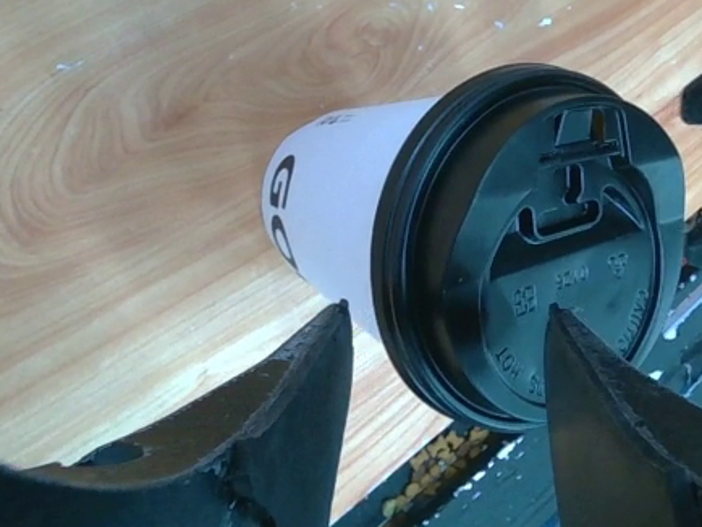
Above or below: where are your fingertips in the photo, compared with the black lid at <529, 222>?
The fingertips appear below the black lid at <529, 222> in the photo.
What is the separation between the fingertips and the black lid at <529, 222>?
Looks like 27mm.
